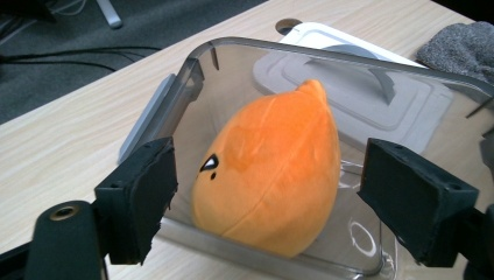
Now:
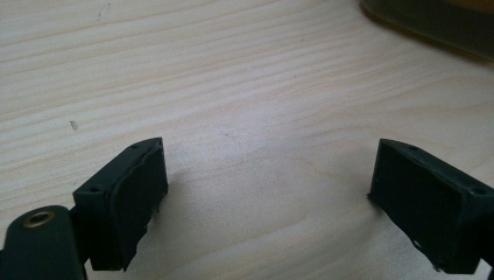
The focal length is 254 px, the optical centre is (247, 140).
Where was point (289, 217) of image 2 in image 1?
out of view
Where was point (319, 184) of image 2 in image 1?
out of view
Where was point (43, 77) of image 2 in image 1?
out of view
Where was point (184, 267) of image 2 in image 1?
out of view
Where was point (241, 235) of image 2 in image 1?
out of view
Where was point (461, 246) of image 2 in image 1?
on the gripper
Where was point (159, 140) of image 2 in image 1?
on the gripper
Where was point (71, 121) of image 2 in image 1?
out of view
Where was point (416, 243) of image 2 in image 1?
on the gripper
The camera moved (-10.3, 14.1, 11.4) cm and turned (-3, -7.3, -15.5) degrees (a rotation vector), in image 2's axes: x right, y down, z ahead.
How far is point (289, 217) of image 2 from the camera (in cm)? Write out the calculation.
Match in image 1: out of view, so can't triangulate
Estimated depth ≈ 9.8 cm
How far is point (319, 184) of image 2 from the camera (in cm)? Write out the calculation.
Match in image 1: out of view, so can't triangulate
Estimated depth ≈ 10.4 cm
